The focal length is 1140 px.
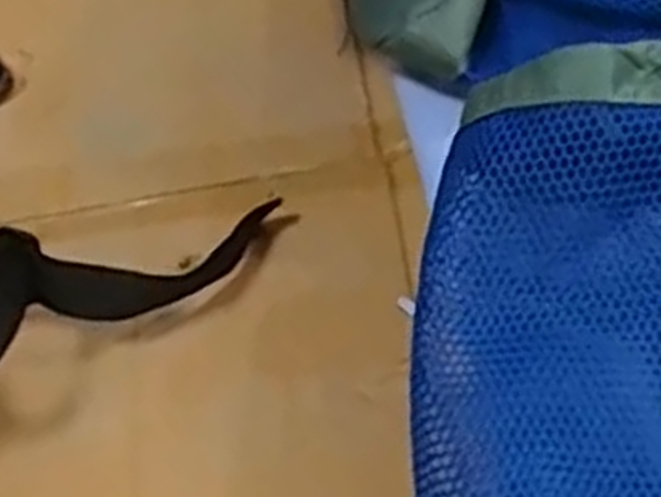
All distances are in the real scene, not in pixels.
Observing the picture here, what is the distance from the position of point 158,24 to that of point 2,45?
7.8cm

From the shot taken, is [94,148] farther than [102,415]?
Yes

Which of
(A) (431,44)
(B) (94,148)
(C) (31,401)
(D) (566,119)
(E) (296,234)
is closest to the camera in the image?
(D) (566,119)

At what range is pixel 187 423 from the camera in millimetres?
453

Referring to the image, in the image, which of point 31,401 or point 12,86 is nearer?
point 31,401

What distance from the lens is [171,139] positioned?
57.8cm

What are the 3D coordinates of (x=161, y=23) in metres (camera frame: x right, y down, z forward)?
(-0.089, -0.120, 0.611)

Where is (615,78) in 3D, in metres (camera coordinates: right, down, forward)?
(0.094, -0.056, 0.366)

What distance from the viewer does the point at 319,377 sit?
18.14 inches

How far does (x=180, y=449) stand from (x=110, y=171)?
6.84 inches

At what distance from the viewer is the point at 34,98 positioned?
1.934 ft

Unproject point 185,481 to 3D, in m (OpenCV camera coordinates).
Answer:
(-0.053, 0.087, 0.441)

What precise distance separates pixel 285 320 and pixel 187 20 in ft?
0.671

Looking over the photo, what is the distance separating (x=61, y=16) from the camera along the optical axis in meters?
0.607

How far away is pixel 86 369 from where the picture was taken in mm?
486

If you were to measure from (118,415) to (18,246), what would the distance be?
78 mm

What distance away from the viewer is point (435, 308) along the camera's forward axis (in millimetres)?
373

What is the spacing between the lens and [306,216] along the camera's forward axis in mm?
531

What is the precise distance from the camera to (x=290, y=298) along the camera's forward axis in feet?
1.623

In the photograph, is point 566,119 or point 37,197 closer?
point 566,119

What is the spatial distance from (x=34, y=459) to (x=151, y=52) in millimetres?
237

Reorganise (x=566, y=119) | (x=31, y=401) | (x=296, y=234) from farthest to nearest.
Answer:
(x=296, y=234) > (x=31, y=401) > (x=566, y=119)

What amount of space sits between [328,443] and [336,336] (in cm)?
4.7
